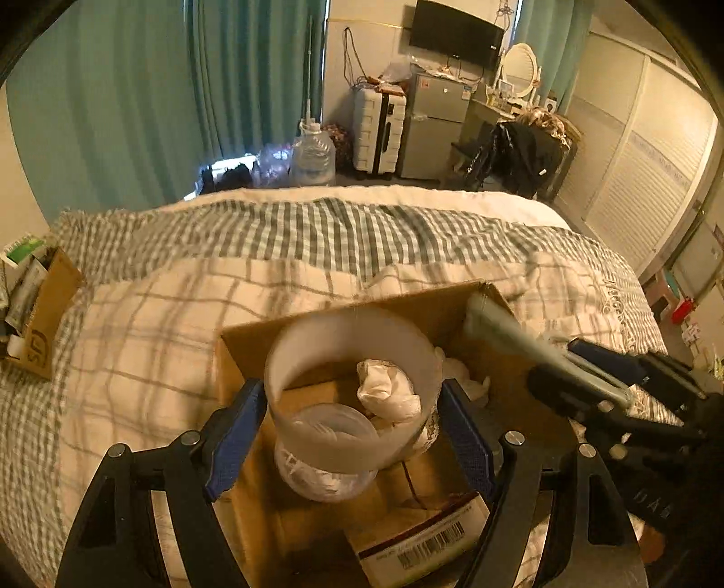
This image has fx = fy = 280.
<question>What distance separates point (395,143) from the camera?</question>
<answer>It's about 1.564m away.</answer>
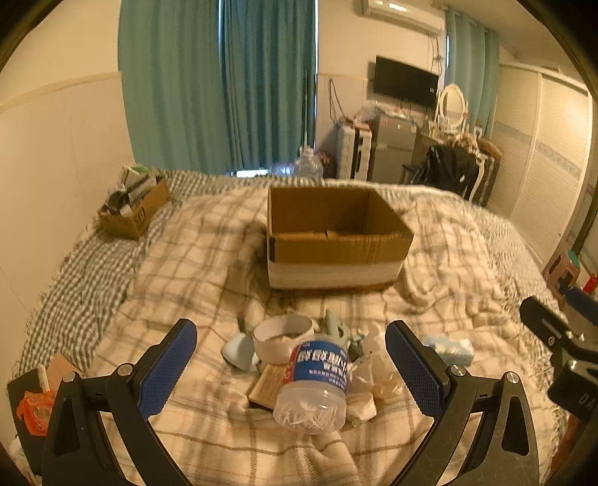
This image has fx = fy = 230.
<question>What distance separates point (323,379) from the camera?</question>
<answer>It's about 0.179m away.</answer>
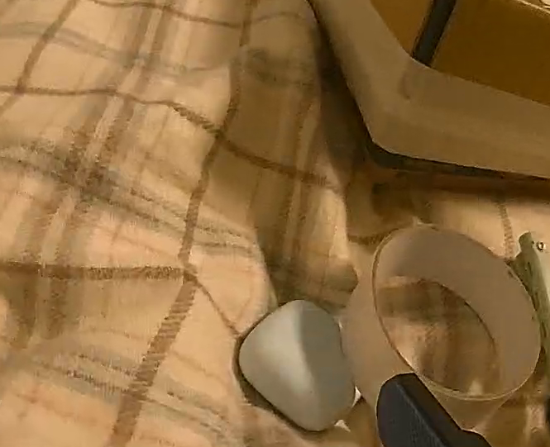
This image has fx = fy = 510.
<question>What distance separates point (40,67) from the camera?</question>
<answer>It's about 0.214m away.</answer>
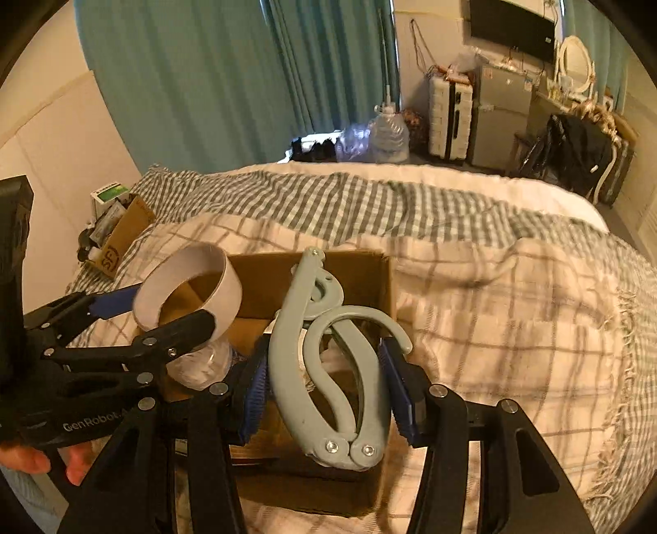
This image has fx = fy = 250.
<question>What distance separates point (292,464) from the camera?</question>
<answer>It's about 0.188m away.</answer>
